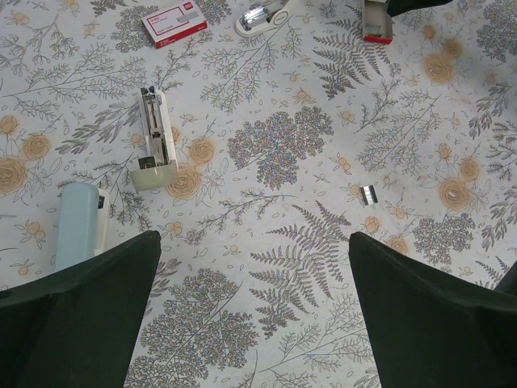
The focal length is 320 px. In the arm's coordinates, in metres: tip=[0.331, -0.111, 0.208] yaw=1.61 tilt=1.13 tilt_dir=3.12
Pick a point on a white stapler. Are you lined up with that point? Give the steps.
White stapler: at (157, 173)
Spot straight below the gripper: (233, 260)
Offset right in the picture ~ -0.076 m
Offset up in the picture ~ 0.077 m
Picture right, in the arm's axes = (cos(yaw), sin(yaw)) = (cos(1.61), sin(1.61)) = (-0.039, 0.999)
Picture up, in the arm's axes = (-sin(yaw), cos(yaw)) = (-0.999, -0.039)
Move = offset right * picture right + offset up * picture up = -0.076 * (-0.039, 0.999) + 0.077 * (-0.999, -0.039) = (-0.074, -0.079) m
Target = tip + move = (0.331, -0.111) + (-0.074, -0.079) = (0.257, -0.190) m
Distance to move = sqrt((-0.074)**2 + (-0.079)**2) = 0.108 m
Lined up (within 0.02 m)? 0.108 >= 0.02, so no
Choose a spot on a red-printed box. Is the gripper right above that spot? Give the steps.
Red-printed box: at (182, 19)
Spot straight below the gripper: (233, 260)
Offset right in the picture ~ -0.068 m
Offset up in the picture ~ 0.281 m
Picture right, in the arm's axes = (cos(yaw), sin(yaw)) = (cos(1.61), sin(1.61)) = (-0.039, 0.999)
Picture up, in the arm's axes = (-sin(yaw), cos(yaw)) = (-0.999, -0.039)
Move = offset right * picture right + offset up * picture up = -0.068 * (-0.039, 0.999) + 0.281 * (-0.999, -0.039) = (-0.278, -0.079) m
Target = tip + move = (0.331, -0.111) + (-0.278, -0.079) = (0.053, -0.190) m
Distance to move = sqrt((-0.278)**2 + (-0.079)**2) = 0.289 m
Lined up (within 0.02 m)? 0.289 >= 0.02, so no
